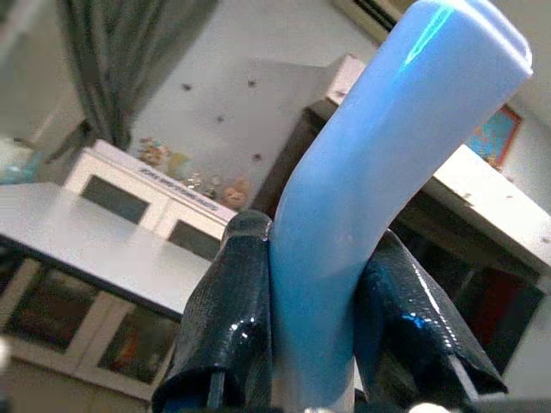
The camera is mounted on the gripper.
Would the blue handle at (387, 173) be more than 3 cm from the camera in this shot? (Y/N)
Y.

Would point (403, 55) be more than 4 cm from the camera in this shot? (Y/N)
Y.

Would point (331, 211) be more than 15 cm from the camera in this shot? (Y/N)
N.

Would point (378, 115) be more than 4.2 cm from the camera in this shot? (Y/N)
Y.

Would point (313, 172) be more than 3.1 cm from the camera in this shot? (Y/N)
Y.

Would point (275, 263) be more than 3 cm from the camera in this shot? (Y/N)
Y.

